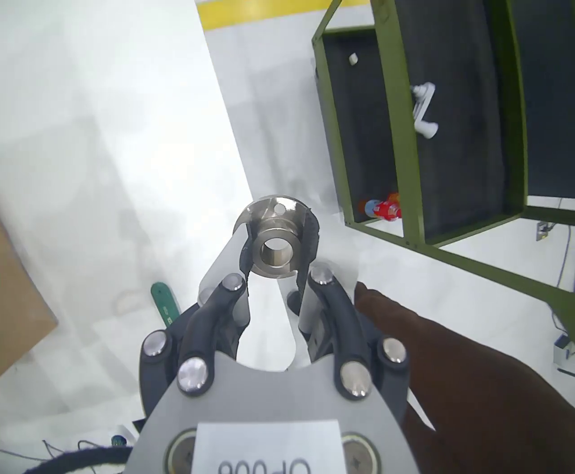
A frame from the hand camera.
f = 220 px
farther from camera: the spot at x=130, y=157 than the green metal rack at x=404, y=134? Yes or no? No
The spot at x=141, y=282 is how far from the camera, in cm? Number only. 25.8
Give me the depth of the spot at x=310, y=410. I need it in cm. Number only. 5.3
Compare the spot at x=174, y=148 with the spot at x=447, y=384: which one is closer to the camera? spot at x=174, y=148
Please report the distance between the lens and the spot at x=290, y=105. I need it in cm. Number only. 82.3
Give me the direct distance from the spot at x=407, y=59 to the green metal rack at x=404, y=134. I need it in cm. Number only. 16.6
